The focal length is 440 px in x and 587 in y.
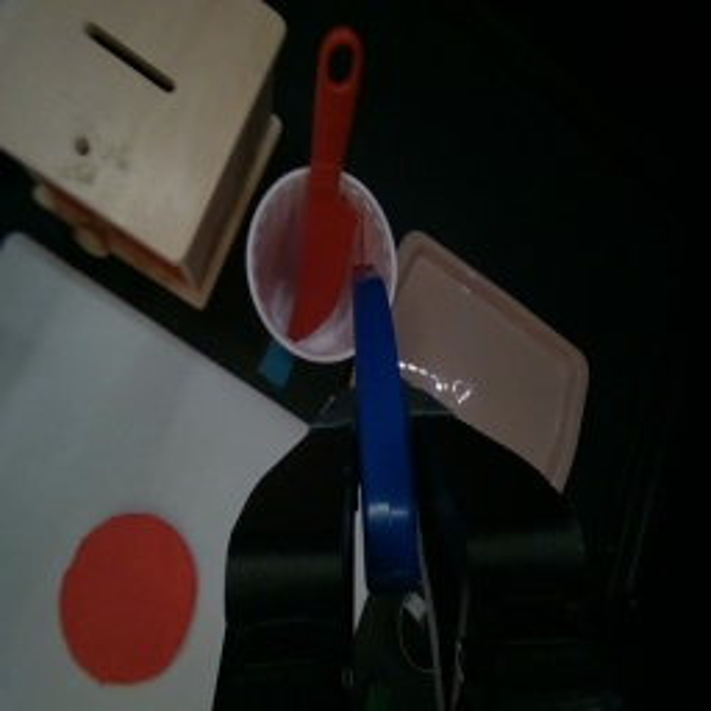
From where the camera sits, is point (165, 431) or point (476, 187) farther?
point (476, 187)

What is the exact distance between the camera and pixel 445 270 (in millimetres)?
423

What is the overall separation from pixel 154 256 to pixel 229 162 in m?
0.068

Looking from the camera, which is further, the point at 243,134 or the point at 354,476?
the point at 243,134

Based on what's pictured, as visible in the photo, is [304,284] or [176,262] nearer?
[176,262]

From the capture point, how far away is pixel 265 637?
2.81 inches

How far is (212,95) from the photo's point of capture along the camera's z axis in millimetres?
277

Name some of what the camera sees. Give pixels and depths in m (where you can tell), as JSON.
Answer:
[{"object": "red spatula", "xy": [331, 154]}, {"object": "cup", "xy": [270, 259], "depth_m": 0.328}, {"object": "grey tray", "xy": [501, 348], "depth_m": 0.430}, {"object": "blue handle", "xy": [379, 420], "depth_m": 0.107}]

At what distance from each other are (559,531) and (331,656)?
41 millimetres

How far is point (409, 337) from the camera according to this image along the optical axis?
0.410 meters

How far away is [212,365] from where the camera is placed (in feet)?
1.199

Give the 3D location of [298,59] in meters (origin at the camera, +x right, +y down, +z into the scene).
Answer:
(-0.054, -0.215, 0.408)

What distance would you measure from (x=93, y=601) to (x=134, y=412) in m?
0.110

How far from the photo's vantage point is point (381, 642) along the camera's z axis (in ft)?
1.253

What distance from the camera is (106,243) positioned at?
0.331 metres

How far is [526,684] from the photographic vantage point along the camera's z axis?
65mm

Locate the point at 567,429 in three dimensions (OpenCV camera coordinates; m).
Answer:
(0.213, 0.048, 0.436)

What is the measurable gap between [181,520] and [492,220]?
0.357 metres
